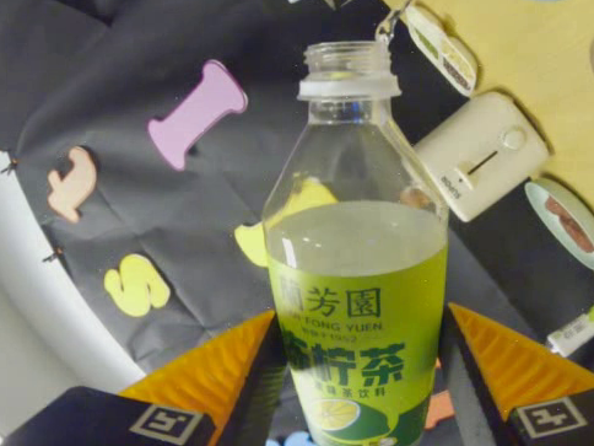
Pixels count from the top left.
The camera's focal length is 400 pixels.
larger camera distance pixel column 385, row 367 or pixel column 226, row 250 = pixel column 226, row 250
viewer distance to the open bottle at column 356, row 277 = 109 millimeters
pixel column 204, row 391 range from camera = 100 millimeters
pixel column 130, row 232 depth value = 1077 millimeters
nearer the camera, pixel column 317, row 305 or pixel column 158, row 60 = pixel column 317, row 305
range to pixel column 368, row 59 = 107 millimeters
pixel column 368, row 59 ↔ the open bottle at column 356, row 277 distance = 73 millimeters
